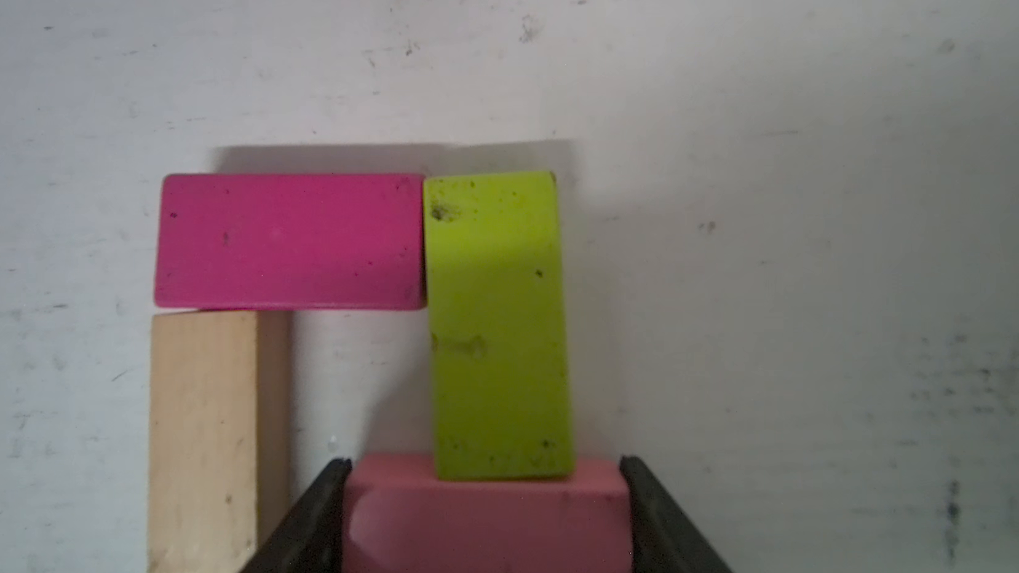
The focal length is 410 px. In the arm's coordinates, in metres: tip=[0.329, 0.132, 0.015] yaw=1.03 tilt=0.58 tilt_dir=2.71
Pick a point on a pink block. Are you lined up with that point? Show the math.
Pink block: at (486, 532)
Going straight down, the gripper lands at: (487, 480)
Error right in the picture: about 0.000 m
Error up in the picture: about -0.004 m
Picture right, in the arm's axes = (cos(yaw), sin(yaw)) = (cos(1.03), sin(1.03)) = (0.515, 0.857)
Picture up, in the arm's axes = (-sin(yaw), cos(yaw)) = (-0.857, 0.515)
Move = error right * picture right + error up * picture up = 0.000 * (0.515, 0.857) + (-0.004) * (-0.857, 0.515) = (0.003, -0.002) m
Goal = tip + move = (0.329, 0.132) + (0.003, -0.002) = (0.332, 0.130) m
Distance to move = sqrt(0.003^2 + (-0.002)^2) = 0.004 m
Lined up (within 0.02 m)? 0.004 < 0.02, so yes
